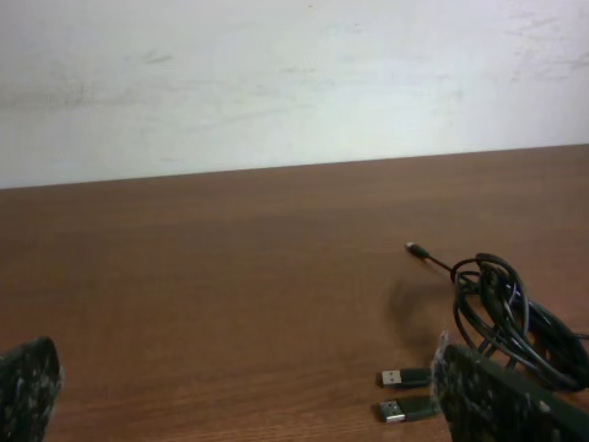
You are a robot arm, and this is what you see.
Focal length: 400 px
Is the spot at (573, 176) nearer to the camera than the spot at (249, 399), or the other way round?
The spot at (249, 399)
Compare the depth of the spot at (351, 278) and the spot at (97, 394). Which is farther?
The spot at (351, 278)
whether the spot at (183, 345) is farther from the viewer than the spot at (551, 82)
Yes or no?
No
